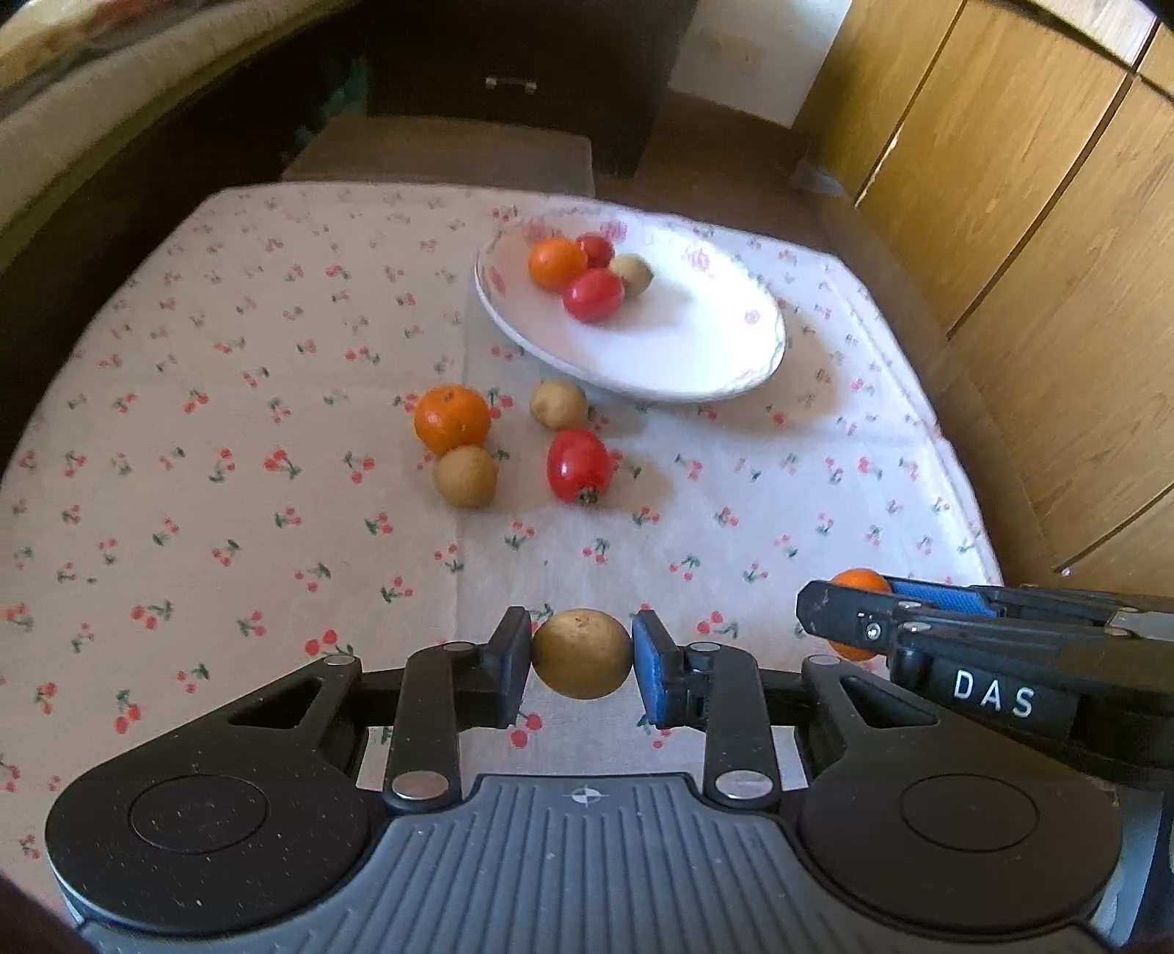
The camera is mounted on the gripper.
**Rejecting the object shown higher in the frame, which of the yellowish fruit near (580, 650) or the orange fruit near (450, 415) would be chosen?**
The yellowish fruit

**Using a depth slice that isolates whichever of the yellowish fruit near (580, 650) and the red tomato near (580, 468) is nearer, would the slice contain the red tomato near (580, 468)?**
No

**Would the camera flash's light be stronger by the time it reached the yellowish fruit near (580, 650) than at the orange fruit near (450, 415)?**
Yes

